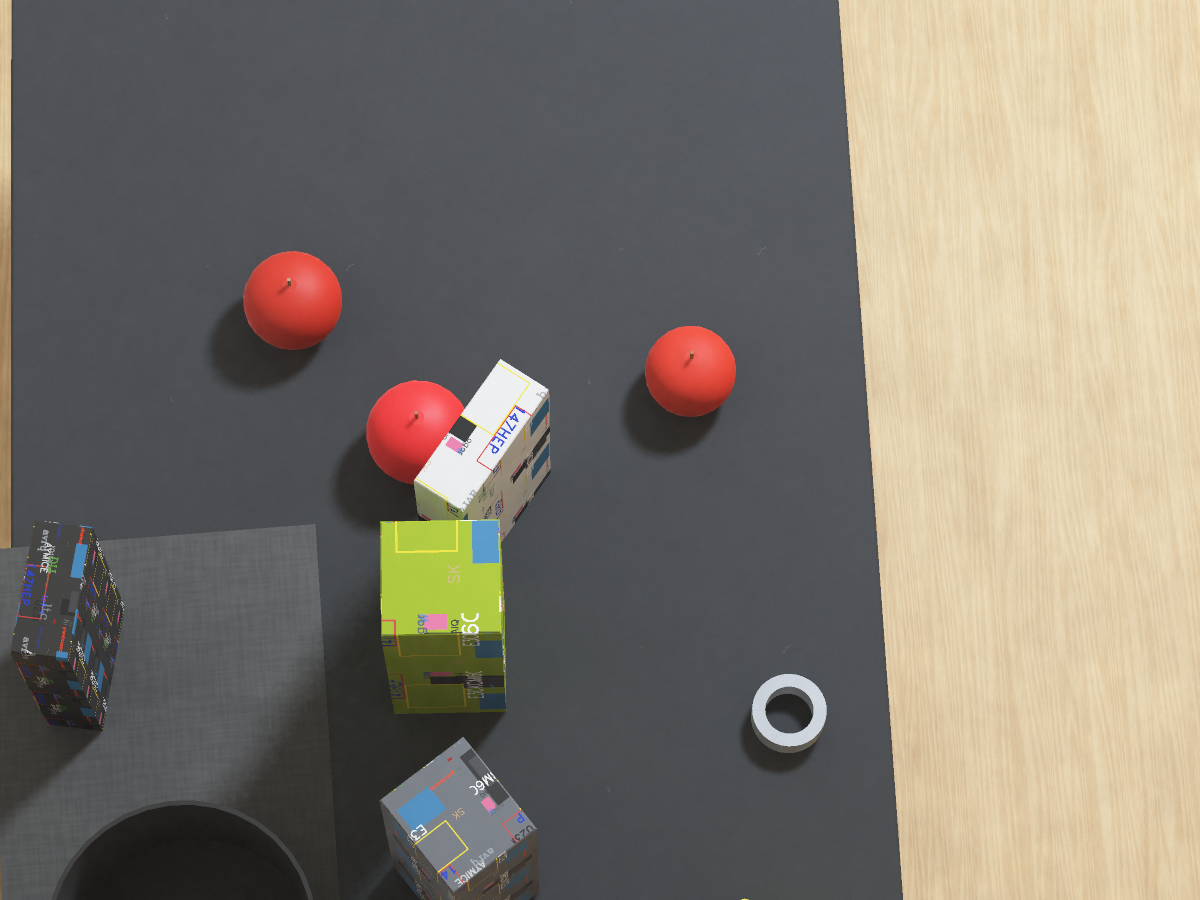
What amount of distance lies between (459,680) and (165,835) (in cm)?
21.9

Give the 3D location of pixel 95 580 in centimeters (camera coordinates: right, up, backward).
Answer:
(-31.9, -8.3, -244.3)

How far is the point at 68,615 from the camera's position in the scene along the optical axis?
238.6 centimetres

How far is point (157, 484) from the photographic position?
8.553ft

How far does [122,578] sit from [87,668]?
0.141 meters

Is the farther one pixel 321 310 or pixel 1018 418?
pixel 1018 418

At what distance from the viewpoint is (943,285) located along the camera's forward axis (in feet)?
10.814

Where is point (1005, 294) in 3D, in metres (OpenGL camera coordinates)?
(0.346, 0.133, -3.294)

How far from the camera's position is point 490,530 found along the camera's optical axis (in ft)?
7.852

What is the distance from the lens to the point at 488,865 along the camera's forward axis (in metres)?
2.333

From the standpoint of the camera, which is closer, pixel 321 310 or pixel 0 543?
pixel 321 310

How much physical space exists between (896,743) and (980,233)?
45.7 centimetres

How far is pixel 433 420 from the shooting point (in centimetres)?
255.6

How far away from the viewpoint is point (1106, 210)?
10.888ft

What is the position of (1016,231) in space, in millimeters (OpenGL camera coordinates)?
(357, 188, -3312)

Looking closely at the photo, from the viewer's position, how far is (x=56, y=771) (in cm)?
254.4

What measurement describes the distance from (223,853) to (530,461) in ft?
1.068

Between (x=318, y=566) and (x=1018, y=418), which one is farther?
(x=1018, y=418)

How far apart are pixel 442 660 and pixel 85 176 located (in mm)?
480

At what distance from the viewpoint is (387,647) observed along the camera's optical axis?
2.398 meters

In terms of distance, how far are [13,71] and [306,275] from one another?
11.09 inches
